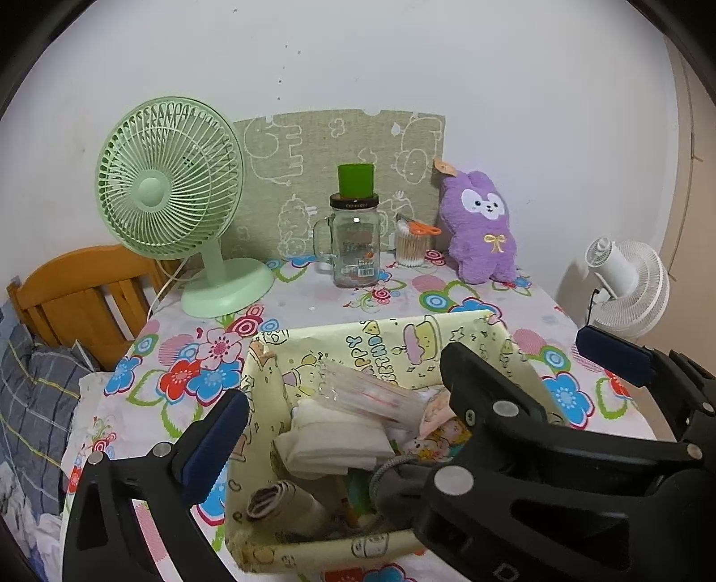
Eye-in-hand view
What's the z-distance of the folded white cloth at pixel [331, 441] from the camera?
[A] 26 cm
[B] 16 cm
[C] 43 cm
[D] 70 cm
B
Say the depth of the spot at pixel [328, 269].
[A] 48 cm
[B] 83 cm
A
does the spot at pixel [276, 506] sit closer to the lens than the spot at pixel [238, 198] does
[A] No
[B] Yes
B
Compare the spot at pixel [286, 322] with the spot at pixel [309, 250]: which one is closer to the camera?
[A] the spot at pixel [309, 250]
[B] the spot at pixel [286, 322]
B
Which is at less depth: the spot at pixel [127, 370] or the spot at pixel [179, 286]?
[A] the spot at pixel [179, 286]
[B] the spot at pixel [127, 370]
B
